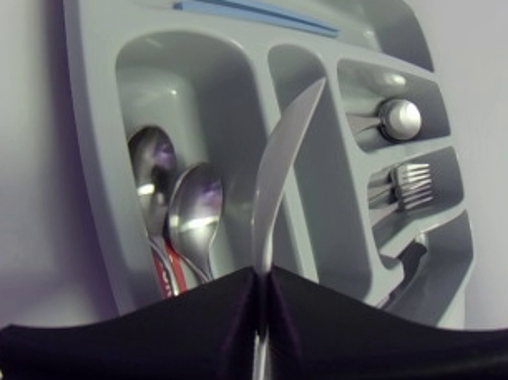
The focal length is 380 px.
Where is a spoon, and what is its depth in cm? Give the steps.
Location: (195, 211)
Edges: (187, 260), (202, 164)
Span in pixels = √((202 - 187)² + (260 - 164)²) = 97 px
Physical span ≈ 3.8 cm
Depth = focal length · physical span / span in pixels = 380 · 3.8 / 97 = 14.9 cm
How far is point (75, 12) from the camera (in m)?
0.097
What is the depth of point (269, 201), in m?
0.102
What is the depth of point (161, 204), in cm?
13.5
